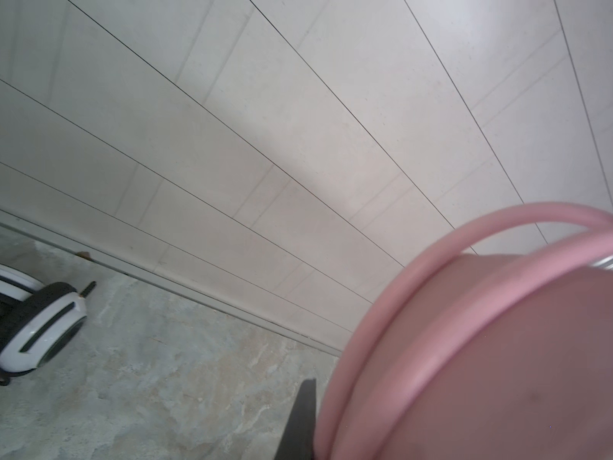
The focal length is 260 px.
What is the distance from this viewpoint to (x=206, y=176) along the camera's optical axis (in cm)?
43.2

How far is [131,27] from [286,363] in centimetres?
61.1

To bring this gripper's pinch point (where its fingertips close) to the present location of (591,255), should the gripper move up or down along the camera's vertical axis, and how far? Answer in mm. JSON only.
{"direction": "up", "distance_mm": 51}

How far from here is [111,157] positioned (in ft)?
1.335

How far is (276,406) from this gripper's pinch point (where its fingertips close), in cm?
52.7

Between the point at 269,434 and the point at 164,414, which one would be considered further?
the point at 269,434

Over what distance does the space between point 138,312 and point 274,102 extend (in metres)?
0.406

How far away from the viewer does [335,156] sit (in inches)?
16.53

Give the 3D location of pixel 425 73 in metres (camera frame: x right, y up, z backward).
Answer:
(0.161, 0.197, -0.350)

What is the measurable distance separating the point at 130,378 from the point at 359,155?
1.591 feet

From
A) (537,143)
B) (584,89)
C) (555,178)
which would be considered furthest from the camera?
(555,178)

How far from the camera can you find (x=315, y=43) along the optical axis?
1.085 feet

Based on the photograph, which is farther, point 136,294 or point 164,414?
point 136,294

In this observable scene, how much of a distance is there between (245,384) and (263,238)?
27.6 cm

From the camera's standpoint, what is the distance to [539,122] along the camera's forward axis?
0.390 meters

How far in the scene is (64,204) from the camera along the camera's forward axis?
448 millimetres

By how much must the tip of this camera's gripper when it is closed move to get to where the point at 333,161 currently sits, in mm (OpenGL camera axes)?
(41, 159, -332)

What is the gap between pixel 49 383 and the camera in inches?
13.36

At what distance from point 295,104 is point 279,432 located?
0.557m

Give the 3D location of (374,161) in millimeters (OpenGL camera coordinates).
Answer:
(114, 104, -426)

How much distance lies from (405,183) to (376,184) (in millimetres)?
53

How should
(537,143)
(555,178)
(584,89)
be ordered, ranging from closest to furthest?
(584,89) < (537,143) < (555,178)

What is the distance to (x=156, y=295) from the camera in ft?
1.647

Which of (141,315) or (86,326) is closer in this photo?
(86,326)

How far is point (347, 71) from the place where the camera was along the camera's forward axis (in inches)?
13.70

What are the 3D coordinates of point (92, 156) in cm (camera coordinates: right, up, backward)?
(-31.7, 10.2, -40.3)

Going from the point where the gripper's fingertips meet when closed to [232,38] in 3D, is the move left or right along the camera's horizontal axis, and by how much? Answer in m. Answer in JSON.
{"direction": "left", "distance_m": 0.091}
